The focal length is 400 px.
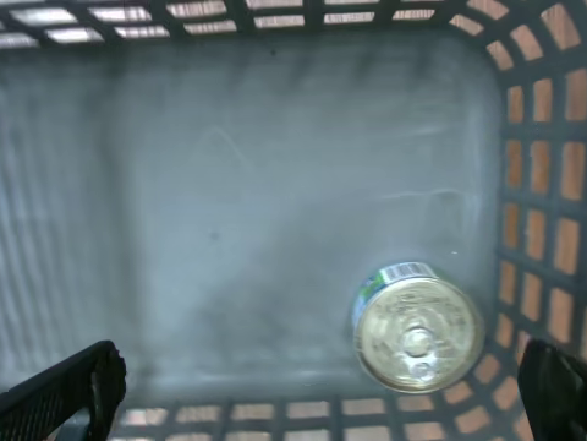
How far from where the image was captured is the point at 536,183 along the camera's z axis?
0.194 metres

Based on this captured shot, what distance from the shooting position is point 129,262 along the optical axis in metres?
0.268

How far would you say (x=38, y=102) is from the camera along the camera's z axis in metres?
0.250

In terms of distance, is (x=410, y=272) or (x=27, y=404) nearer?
(x=27, y=404)

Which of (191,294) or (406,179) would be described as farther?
(191,294)

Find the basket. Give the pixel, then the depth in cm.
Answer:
(566, 161), 17.3 cm

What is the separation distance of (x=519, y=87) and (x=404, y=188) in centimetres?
8.3

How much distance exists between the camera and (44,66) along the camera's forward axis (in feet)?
0.793

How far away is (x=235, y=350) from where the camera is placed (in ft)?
0.900

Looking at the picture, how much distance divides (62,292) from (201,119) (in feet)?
0.496

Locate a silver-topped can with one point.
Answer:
[418, 333]

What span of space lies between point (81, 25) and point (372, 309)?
0.215m

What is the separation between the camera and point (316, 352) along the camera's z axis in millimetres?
270

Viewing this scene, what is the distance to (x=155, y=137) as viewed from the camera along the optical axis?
0.816 ft

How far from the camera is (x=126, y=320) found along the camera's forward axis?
0.277 metres

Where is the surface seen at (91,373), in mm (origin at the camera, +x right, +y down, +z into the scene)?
(-43, 32, 86)

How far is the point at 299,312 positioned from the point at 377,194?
0.309 ft

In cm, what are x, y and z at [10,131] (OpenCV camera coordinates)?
(-17.4, -5.5, 25.6)

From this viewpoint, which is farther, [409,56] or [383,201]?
[383,201]
